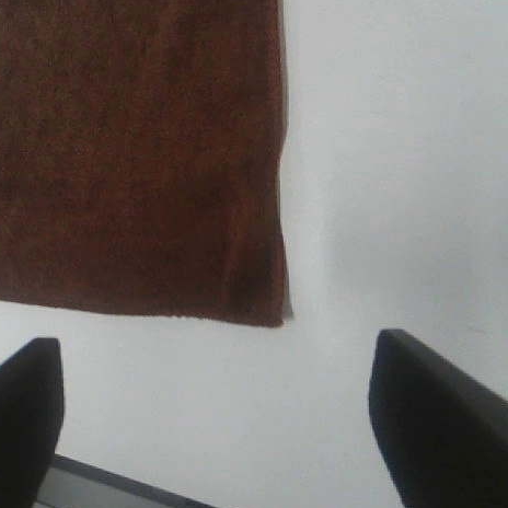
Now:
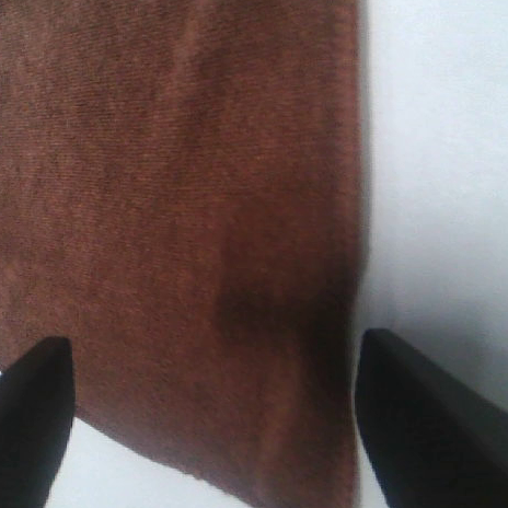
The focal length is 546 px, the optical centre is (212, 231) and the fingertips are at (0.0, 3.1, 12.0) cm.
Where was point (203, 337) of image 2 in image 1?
[181, 211]
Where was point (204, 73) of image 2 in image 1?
[181, 32]
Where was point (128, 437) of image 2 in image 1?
[120, 308]
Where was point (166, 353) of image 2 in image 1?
[153, 232]
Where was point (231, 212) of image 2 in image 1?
[200, 120]
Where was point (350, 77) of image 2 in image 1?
[274, 23]
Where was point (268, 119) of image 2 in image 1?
[224, 56]
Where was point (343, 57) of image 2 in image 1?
[269, 12]
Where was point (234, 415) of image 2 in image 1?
[204, 258]
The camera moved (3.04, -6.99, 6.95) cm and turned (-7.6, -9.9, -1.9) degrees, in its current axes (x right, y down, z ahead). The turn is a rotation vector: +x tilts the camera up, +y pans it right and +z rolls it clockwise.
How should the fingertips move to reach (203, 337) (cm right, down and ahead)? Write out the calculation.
In image 1: (181, 211)
Lens distortion: small
Corrected for the turn = (181, 211) rotated by (7.6, 9.9, 1.9) degrees = (278, 138)
Parallax in y = 138 - 337 = -199 px
Pixels from centre = 138 - 231 = -93 px
Depth = (focal length * move down - pixels from centre * move ahead) / parallax = (546 * (-6.99) - (-93) * 6.95) / (-199) = (-3816.54 - (-646.35)) / (-199) = -3170.19 / (-199) = 15.9 cm
Right of the camera = (x - centre x) * depth / focal length = (203 - 212) * 15.9 / 546 = -0.3 cm
Down from the camera = (y - centre y) * depth / focal length = (337 - 231) * 15.9 / 546 = 3.1 cm
From the fingertips = (right, down, depth) - fingertips = (-0.3, 3.1, 15.9) - (0.0, 3.1, 12.0) = (-0.3, 0.0, 3.9) cm
Between the fingers? no
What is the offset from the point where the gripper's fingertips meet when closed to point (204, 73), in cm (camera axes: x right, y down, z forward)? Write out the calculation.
In image 1: (181, 32)
Lens distortion: small
Corrected for the turn = (181, 32) rotated by (7.6, 9.9, 1.9) degrees = (285, -56)
Parallax in y = -56 - 73 = -129 px
Pixels from centre = -56 - 231 = -287 px
Depth = (focal length * move down - pixels from centre * move ahead) / parallax = (546 * (-6.99) - (-287) * 6.95) / (-129) = (-3816.54 - (-1994.65)) / (-129) = -1821.89 / (-129) = 14.1 cm
Right of the camera = (x - centre x) * depth / focal length = (204 - 212) * 14.1 / 546 = -0.2 cm
Down from the camera = (y - centre y) * depth / focal length = (73 - 231) * 14.1 / 546 = -4.1 cm
From the fingertips = (right, down, depth) - fingertips = (-0.2, -4.1, 14.1) - (0.0, 3.1, 12.0) = (-0.2, -7.2, 2.1) cm
Between the fingers? no
